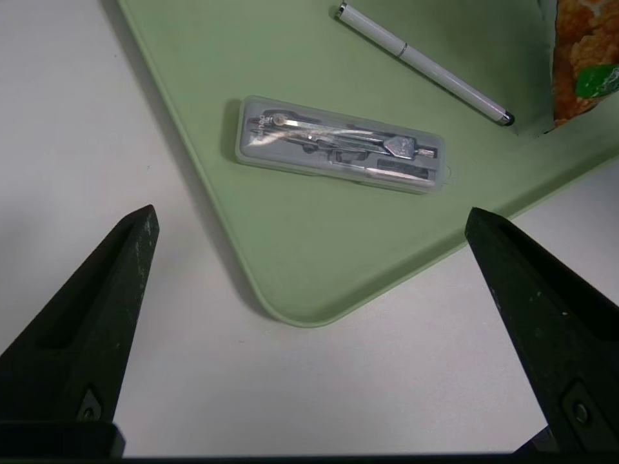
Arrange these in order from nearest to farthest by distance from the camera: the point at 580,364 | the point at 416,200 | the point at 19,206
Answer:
1. the point at 580,364
2. the point at 19,206
3. the point at 416,200

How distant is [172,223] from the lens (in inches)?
8.54

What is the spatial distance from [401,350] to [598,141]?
0.219m

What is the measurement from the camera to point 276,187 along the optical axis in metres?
0.235

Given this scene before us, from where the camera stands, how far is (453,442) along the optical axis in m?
0.265

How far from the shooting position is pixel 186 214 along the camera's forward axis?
0.220 m

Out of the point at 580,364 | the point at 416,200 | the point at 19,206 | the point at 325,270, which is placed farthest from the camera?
the point at 416,200

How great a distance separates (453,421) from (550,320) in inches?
8.21

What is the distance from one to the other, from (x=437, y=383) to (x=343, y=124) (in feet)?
0.553

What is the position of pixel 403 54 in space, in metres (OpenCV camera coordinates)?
(0.058, -0.110, 0.262)

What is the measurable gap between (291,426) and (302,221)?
11.5cm

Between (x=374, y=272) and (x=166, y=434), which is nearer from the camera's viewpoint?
(x=166, y=434)

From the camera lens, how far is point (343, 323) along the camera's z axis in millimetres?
245

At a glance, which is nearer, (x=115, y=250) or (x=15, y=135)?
(x=115, y=250)

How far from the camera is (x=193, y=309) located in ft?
0.713

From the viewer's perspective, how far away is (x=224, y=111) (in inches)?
8.99

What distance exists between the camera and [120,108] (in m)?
0.212

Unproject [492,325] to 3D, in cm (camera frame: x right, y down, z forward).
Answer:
(11.9, 6.1, 28.0)

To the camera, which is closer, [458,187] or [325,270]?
[325,270]

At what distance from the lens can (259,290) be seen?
0.227m

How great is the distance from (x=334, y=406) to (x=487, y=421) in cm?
10.8

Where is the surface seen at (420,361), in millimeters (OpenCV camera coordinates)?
(68, 80, 260)

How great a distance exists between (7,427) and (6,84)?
203mm
